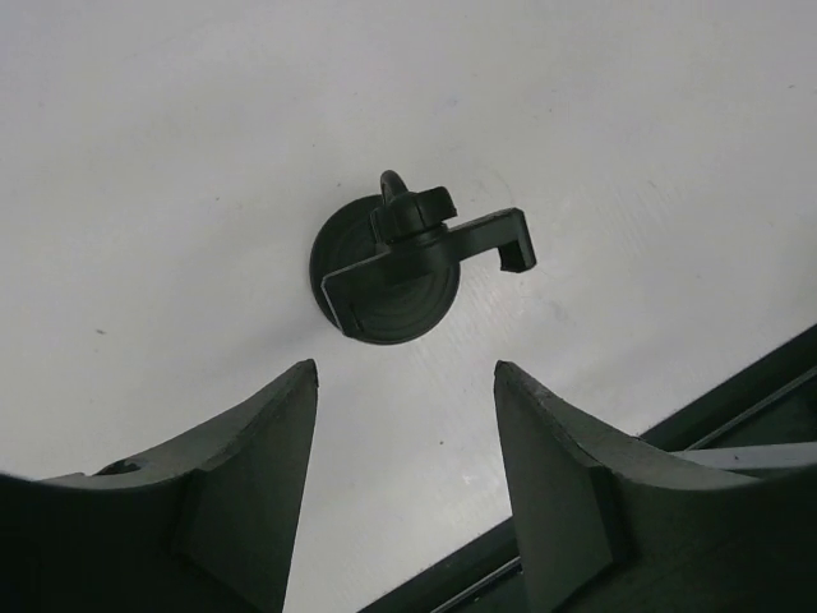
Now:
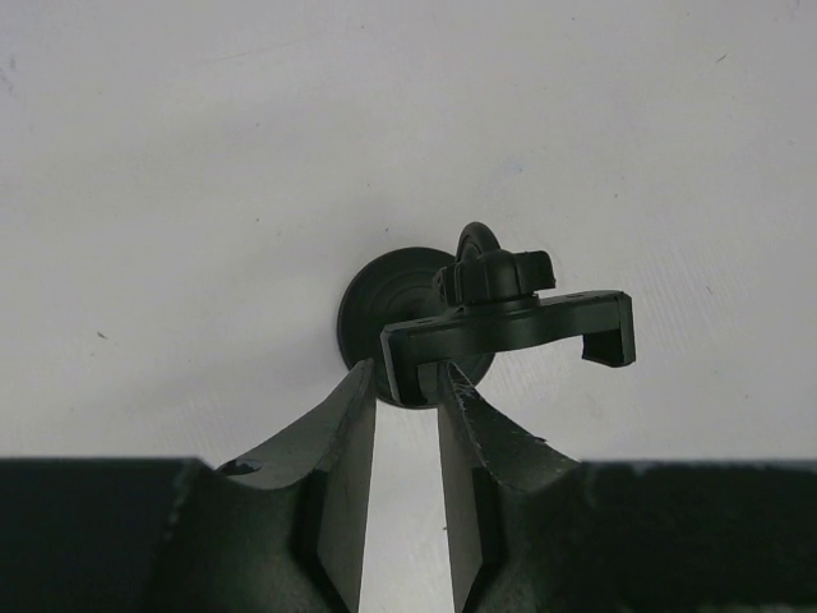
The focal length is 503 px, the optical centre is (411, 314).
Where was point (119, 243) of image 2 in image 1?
[94, 244]
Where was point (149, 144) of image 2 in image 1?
[99, 145]
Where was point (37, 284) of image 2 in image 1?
[29, 296]
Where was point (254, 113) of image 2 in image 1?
[191, 95]
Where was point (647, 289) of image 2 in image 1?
[594, 195]
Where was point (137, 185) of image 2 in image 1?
[97, 187]
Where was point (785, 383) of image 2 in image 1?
[733, 258]
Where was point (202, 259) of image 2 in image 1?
[174, 245]
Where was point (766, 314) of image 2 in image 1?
[708, 197]
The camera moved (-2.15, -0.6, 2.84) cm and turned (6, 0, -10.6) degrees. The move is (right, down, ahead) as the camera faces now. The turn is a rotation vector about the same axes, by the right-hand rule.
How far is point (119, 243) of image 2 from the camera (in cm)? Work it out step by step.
Match in image 1: (94, 244)
Lens distortion: small
With the camera's turn undone = (94, 244) rotated by (-6, 0, 10.6) degrees = (112, 241)
Disparity in x = 112 − 119 = -7 px, too small to triangulate
Depth ≈ 33.6 cm
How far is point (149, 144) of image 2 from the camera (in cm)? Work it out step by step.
Match in image 1: (99, 145)
Lens distortion: small
With the camera's turn undone = (99, 145) rotated by (-6, 0, 10.6) degrees = (140, 150)
Disparity in x = 140 − 149 = -9 px, too small to triangulate
Depth ≈ 34.7 cm
